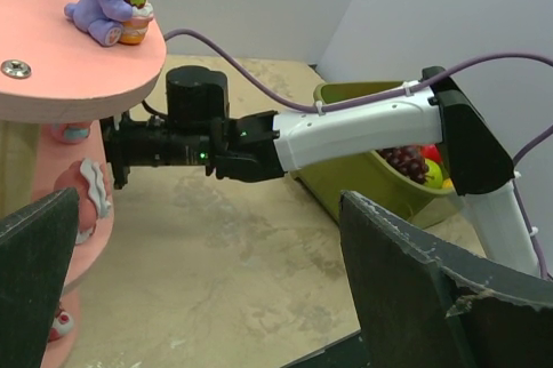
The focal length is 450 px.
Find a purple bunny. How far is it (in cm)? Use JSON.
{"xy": [101, 13], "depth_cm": 25.2}
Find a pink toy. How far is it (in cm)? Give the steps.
Location: (82, 175)
Endpoints: (71, 164), (95, 222)
Size in pixels = sqrt((95 - 71)^2 + (222 - 164)^2) = 63 px
Actual size ≈ 4.5 cm
Distance = focal length * actual size / size in pixels = 450 * 4.5 / 63 = 32.1 cm
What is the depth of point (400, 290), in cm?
9.6
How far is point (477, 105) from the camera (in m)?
0.95
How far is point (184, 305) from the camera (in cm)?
54.6
